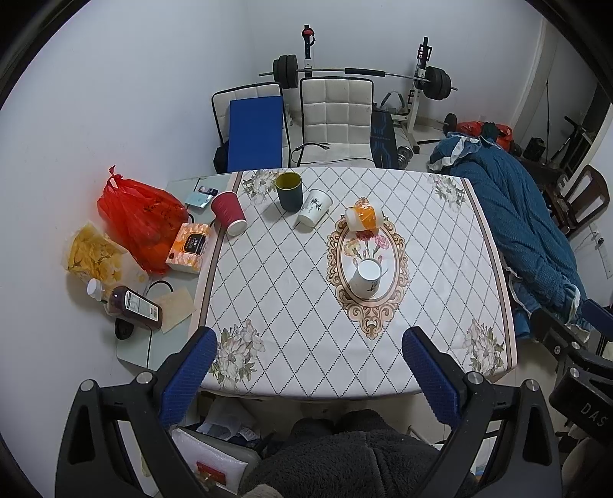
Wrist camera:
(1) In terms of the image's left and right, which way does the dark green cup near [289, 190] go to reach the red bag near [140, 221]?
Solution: Left
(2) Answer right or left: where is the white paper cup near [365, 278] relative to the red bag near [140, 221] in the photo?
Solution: Right
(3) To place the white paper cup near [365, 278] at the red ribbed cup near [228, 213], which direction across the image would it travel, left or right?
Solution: Left
